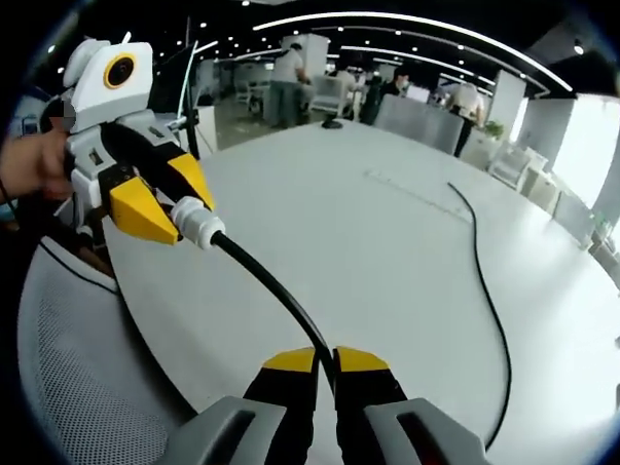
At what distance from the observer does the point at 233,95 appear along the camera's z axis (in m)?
4.26

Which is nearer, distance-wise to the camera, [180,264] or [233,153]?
[180,264]

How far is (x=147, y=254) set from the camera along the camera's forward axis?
11.86 inches

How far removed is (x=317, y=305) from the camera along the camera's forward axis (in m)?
0.26

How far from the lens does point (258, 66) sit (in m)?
3.78

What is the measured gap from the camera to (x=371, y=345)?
0.21 m

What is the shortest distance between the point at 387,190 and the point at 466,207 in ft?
0.77

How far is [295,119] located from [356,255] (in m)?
3.52

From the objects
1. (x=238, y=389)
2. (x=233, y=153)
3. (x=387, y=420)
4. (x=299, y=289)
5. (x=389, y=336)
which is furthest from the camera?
(x=233, y=153)

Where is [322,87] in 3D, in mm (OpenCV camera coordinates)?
(147, -1982, 2490)

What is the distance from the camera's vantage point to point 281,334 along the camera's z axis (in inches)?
8.83

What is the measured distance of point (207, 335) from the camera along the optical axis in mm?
214

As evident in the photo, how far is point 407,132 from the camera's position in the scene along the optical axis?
935 millimetres

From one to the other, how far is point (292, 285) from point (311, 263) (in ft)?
0.15

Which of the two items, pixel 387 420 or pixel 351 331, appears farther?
pixel 351 331

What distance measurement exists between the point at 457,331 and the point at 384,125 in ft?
3.44

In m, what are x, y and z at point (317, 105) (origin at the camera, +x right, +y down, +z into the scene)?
(0.083, -1.758, 2.629)

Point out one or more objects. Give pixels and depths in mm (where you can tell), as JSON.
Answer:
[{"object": "cable", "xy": [272, 287]}, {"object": "gland", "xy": [192, 219], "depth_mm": 98}]
